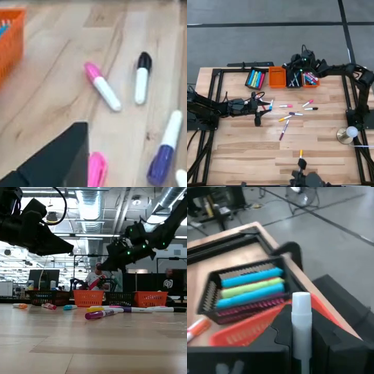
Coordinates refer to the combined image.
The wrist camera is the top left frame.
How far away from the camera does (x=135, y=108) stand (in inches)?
14.26

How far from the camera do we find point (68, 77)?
16.56 inches

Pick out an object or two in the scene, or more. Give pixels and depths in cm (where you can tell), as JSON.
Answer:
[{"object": "pink marker", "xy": [91, 178]}, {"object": "purple marker", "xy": [164, 148], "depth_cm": 29.7}]

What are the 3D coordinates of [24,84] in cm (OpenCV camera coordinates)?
(-7.6, -1.0, 42.0)

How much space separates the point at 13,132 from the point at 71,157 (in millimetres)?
282

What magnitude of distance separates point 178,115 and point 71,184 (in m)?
0.264

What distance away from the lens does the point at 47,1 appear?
621 millimetres

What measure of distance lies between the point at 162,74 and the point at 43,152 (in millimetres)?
332

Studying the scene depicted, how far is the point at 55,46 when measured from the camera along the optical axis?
1.593ft

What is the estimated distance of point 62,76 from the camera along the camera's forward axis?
1.392 feet

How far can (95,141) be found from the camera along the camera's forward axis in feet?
1.084

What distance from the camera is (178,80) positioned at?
0.392 m

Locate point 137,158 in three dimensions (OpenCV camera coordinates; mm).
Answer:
(36, 52, 308)

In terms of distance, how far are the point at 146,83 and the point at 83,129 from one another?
0.297m

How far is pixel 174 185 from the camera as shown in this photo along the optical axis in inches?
11.07

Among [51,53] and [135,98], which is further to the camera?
[51,53]
